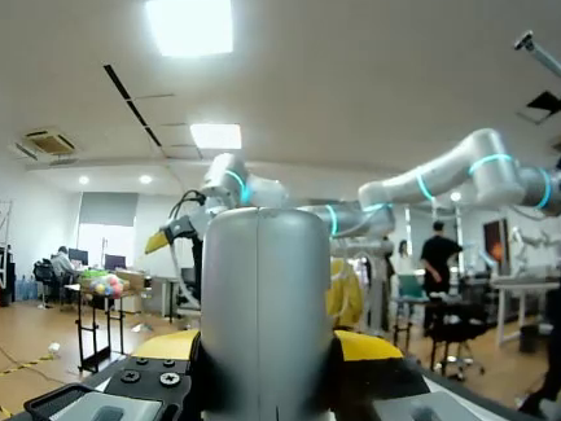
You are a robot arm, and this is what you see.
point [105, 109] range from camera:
2.49 metres
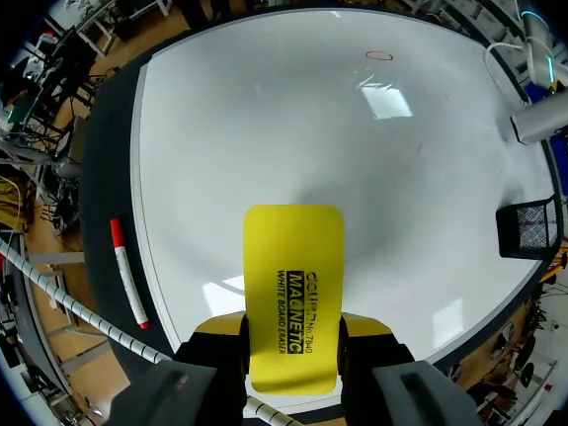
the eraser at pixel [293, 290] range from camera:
0.09 metres
